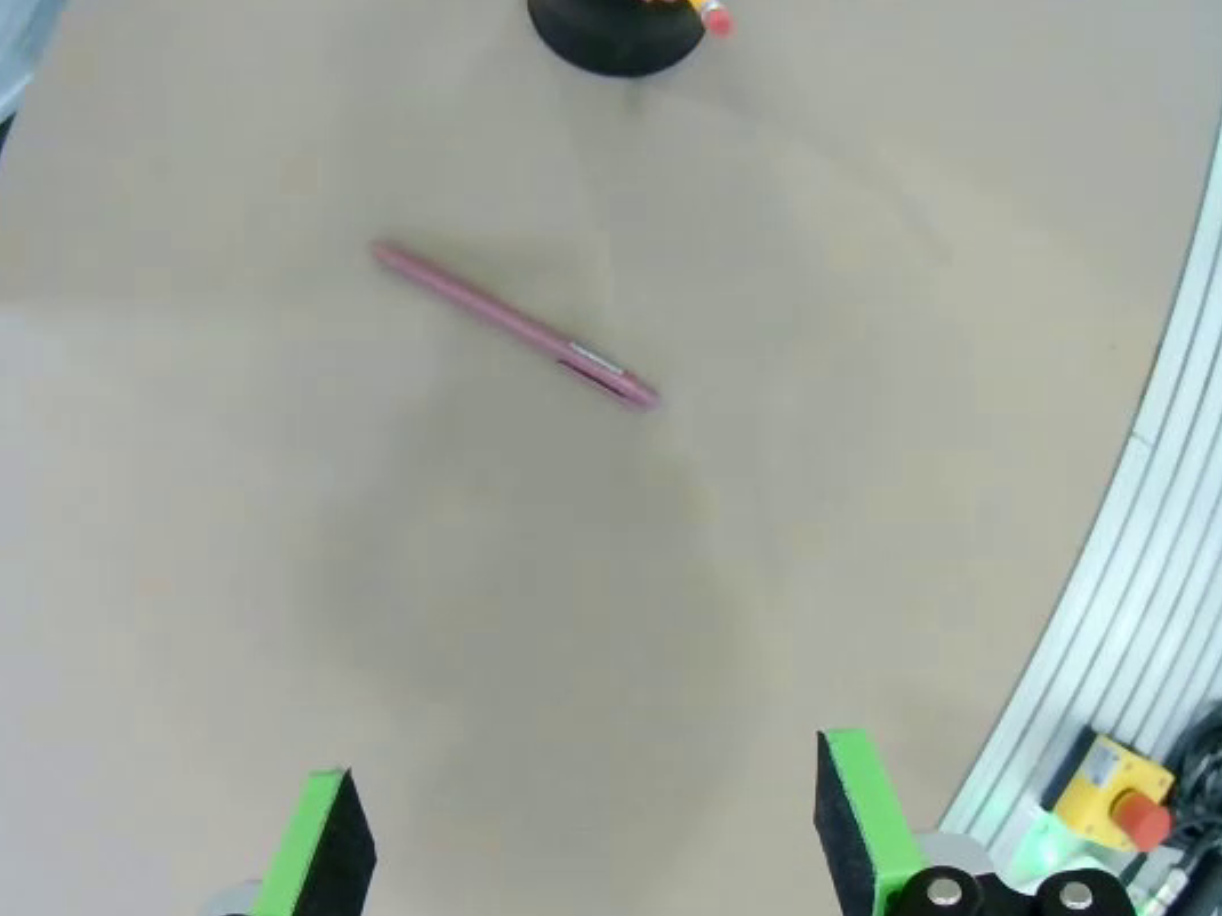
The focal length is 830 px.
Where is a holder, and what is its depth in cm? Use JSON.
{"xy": [617, 17], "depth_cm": 26.1}
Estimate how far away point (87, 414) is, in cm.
35.5
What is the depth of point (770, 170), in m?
0.342
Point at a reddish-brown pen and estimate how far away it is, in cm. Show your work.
Pixel: (517, 323)
Edges: (372, 242), (659, 403)
Apparent span = √((659 - 372)² + (403 - 242)²) = 329 px
Physical span ≈ 14.6 cm
Distance = focal length × physical span / apparent span = 830 × 14.6 / 329 = 36.8 cm
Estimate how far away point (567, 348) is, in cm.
35.3
